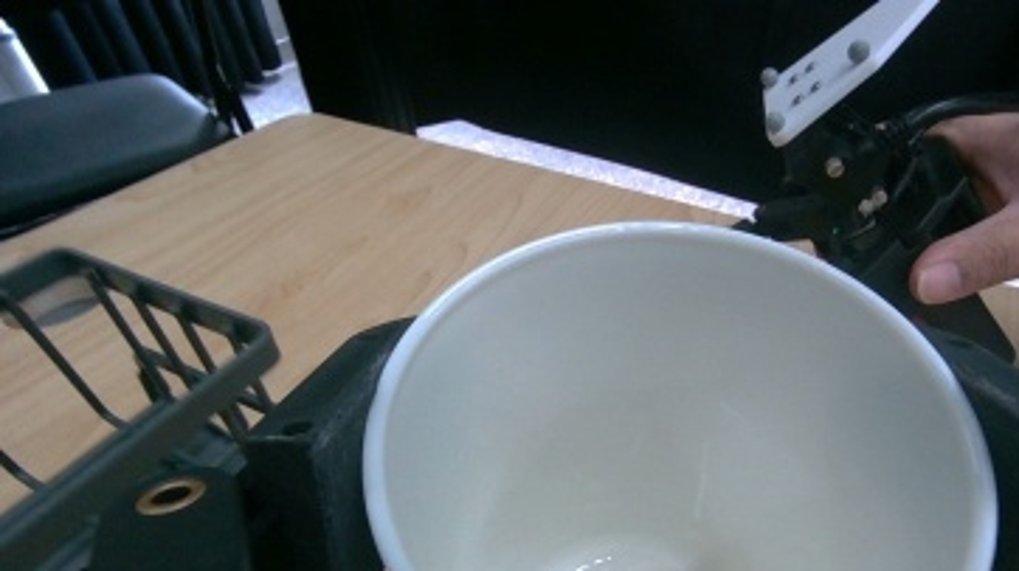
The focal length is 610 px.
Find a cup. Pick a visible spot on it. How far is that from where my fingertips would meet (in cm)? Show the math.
Where the fingertips would meet: at (649, 378), depth ≈ 11.4 cm
Cup: at (676, 454), depth ≈ 11.3 cm
Ahead = object depth − fingertip depth = 11.3 − 11.4 = -0.1 cm
Right of the fingertips ≈ 0.5 cm
Down from the fingertips ≈ 1.4 cm
Distance = √(ahead² + right² + down²) = √((-0.1)² + 0.5² + 1.4²) = 1.5 cm
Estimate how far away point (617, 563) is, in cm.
13.1
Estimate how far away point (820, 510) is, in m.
0.09
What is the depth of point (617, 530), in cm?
12.8
